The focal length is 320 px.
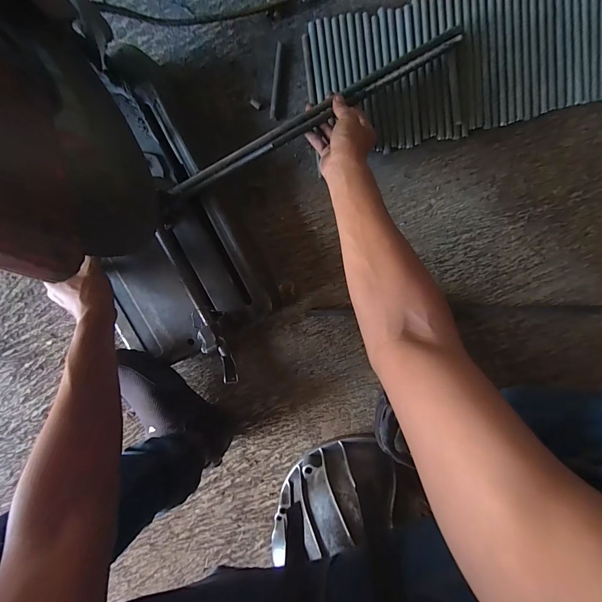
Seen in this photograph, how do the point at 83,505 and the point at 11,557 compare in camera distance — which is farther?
the point at 83,505

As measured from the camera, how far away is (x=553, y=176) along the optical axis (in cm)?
52.0

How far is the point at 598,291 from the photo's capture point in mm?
545

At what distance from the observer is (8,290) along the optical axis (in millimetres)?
615

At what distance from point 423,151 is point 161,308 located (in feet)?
1.635

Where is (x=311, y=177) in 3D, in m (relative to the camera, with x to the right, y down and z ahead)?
(0.018, -0.210, 0.546)

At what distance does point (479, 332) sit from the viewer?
55.9 cm

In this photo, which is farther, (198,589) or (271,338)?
(271,338)

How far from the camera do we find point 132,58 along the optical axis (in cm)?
47.7

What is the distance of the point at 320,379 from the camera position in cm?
59.9

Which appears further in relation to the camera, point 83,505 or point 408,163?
point 408,163

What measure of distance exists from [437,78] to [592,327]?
0.490m

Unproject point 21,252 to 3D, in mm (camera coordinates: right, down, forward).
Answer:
(-138, -24, 159)

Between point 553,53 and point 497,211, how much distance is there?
0.770ft

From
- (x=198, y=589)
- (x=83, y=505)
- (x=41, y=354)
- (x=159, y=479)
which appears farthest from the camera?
(x=41, y=354)

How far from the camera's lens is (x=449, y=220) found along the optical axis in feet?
1.767

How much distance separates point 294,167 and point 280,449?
52.3cm

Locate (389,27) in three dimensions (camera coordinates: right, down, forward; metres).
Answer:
(0.135, -0.417, 0.491)

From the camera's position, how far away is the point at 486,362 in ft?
1.852

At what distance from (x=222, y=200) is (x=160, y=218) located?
0.331 ft

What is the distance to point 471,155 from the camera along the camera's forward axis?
1.697ft

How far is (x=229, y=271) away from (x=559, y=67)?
0.587 meters

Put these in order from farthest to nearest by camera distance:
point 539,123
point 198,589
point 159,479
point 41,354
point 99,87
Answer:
1. point 41,354
2. point 539,123
3. point 159,479
4. point 99,87
5. point 198,589
